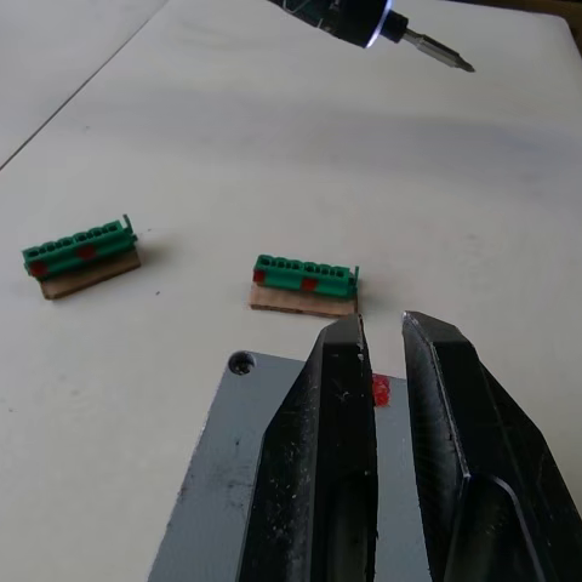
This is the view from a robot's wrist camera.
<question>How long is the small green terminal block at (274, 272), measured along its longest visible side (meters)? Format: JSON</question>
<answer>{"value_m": 0.048}</answer>
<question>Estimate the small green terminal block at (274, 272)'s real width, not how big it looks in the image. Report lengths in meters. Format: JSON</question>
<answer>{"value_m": 0.014}</answer>
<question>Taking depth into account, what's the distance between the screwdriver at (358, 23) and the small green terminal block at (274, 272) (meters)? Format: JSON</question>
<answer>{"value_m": 0.156}</answer>
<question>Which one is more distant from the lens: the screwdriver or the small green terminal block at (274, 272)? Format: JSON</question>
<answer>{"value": "screwdriver"}</answer>
